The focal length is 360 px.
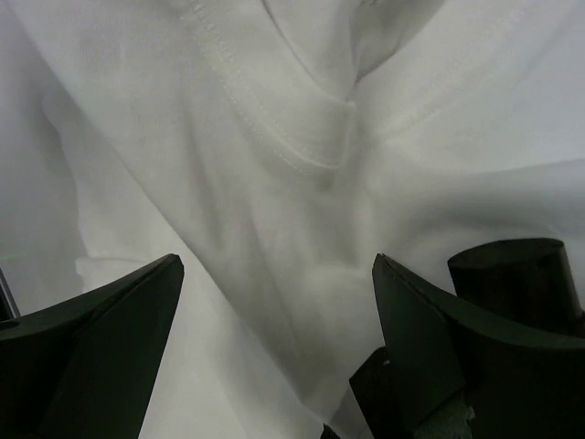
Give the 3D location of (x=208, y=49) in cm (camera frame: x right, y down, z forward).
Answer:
(-4.4, -9.2, 18.7)

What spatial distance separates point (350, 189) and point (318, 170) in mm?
18

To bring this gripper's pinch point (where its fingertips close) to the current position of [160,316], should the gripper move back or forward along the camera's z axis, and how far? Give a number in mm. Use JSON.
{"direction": "back", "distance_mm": 23}

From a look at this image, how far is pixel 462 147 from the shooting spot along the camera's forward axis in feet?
0.428

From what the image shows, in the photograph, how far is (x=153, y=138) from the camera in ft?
0.675

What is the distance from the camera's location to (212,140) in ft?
0.628

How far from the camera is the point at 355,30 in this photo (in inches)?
5.92

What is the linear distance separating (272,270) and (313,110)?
7.8 centimetres

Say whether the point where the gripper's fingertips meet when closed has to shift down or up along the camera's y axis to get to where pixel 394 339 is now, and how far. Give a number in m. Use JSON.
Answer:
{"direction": "down", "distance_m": 0.023}

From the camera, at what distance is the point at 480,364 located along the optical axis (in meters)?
0.068

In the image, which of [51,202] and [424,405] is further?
[51,202]

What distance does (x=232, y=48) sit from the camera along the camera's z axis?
0.181 metres

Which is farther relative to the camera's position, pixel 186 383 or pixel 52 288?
pixel 52 288

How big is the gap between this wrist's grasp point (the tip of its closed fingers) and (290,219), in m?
0.033

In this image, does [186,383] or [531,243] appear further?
[186,383]

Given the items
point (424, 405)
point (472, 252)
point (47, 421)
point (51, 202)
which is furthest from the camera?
point (51, 202)

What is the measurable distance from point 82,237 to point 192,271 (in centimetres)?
12.2

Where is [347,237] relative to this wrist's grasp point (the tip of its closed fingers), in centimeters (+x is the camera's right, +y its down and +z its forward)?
(3.1, -1.1, 1.2)

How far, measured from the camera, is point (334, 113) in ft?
0.526

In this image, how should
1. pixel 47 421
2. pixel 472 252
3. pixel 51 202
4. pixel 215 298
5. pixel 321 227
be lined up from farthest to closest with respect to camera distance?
pixel 51 202 → pixel 215 298 → pixel 321 227 → pixel 472 252 → pixel 47 421

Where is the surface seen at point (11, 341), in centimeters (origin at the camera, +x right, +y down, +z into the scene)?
(-4.8, 2.0, 6.0)

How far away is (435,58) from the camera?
13.5 cm

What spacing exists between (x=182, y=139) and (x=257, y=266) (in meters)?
0.083

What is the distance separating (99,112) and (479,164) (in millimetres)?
209

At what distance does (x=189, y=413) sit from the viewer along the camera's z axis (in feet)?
0.677

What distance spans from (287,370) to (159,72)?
6.92 inches

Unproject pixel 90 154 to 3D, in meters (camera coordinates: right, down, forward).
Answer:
(-0.149, -0.052, 0.260)
